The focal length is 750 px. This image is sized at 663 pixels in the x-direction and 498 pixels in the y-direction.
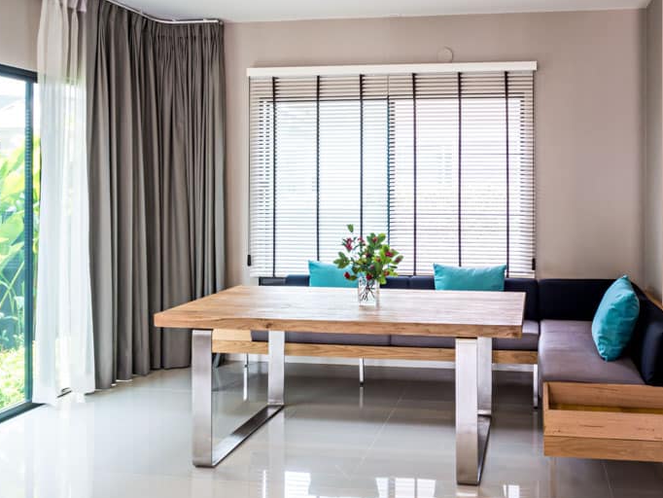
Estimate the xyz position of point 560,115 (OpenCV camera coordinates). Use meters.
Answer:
(1.67, -0.98, 5.43)

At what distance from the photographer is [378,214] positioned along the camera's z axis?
5.71 m

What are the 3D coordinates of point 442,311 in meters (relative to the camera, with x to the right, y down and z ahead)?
(0.54, 0.30, 3.62)

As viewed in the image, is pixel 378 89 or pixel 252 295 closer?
pixel 252 295

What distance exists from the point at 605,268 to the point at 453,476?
2516mm

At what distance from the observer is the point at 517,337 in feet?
10.5

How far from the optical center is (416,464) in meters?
3.70

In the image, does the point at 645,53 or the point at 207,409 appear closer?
the point at 207,409

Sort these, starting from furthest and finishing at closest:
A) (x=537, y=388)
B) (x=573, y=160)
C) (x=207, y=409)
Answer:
(x=573, y=160)
(x=537, y=388)
(x=207, y=409)

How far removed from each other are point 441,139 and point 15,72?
9.61 ft

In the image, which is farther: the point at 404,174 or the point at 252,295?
the point at 404,174

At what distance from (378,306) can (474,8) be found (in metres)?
2.66

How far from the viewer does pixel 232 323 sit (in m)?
3.49

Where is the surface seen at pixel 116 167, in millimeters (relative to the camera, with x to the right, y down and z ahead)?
(-1493, -564, 5245)

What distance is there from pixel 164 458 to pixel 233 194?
260 cm

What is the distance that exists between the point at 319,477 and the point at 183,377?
2185 millimetres

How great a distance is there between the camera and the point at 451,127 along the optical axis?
5570 mm

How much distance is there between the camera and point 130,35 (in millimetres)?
5458

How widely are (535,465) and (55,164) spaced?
10.9 feet

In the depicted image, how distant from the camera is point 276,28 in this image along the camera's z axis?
229 inches

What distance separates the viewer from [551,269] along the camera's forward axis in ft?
18.1

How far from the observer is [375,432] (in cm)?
421

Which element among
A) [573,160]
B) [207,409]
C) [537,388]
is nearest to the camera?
[207,409]
